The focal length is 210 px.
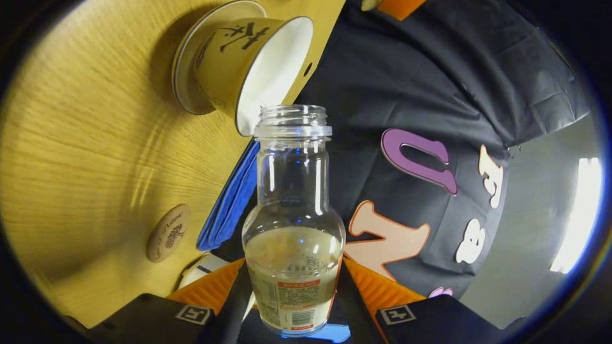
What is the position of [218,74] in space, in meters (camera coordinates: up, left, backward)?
(0.058, 0.045, -0.087)

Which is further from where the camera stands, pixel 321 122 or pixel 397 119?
pixel 397 119

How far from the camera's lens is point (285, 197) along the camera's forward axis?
0.319 ft

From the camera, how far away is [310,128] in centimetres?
9.3

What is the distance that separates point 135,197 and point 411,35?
101.1 centimetres

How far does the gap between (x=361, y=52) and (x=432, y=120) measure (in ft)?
1.479

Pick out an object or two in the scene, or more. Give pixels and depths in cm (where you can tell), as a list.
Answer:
- teacup (256, 63)
- round coaster (169, 233)
- folded blue towel (230, 199)
- table (83, 148)
- bottle (294, 237): 9.3 cm

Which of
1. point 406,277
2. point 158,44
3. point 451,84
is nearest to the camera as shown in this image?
point 158,44

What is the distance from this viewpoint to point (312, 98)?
27.50 inches

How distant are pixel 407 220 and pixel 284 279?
660mm

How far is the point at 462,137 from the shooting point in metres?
0.740

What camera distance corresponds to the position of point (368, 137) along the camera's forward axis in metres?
0.682

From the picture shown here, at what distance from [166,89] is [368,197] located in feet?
2.031

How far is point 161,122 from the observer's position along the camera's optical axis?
0.122 m

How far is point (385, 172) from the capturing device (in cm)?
65.6

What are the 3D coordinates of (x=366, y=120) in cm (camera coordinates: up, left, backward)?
(21.0, -22.0, -69.2)

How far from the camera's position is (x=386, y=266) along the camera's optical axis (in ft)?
1.884

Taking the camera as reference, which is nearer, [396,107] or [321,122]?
[321,122]
